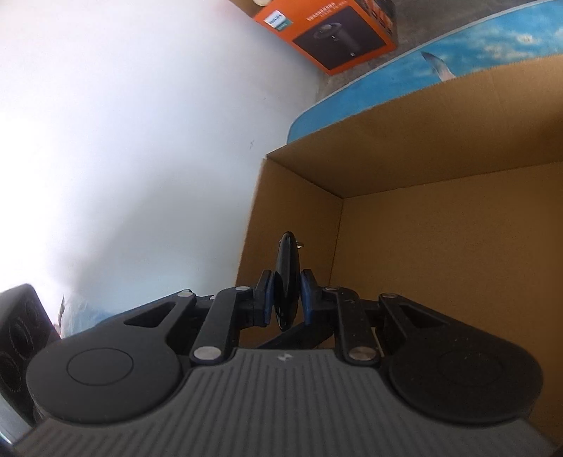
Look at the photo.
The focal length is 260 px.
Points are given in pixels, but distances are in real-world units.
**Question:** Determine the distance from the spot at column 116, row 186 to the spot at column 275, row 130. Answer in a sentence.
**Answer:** It's about 0.690m.

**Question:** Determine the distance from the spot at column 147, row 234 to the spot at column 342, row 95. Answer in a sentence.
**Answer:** It's about 0.687m.

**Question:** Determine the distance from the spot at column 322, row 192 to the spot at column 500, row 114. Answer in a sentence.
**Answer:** It's about 0.199m.

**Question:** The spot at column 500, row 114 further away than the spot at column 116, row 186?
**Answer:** no

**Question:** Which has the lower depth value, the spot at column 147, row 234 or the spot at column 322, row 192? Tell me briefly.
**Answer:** Going with the spot at column 322, row 192.

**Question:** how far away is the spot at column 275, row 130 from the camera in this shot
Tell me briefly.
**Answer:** 1.101m, roughly.

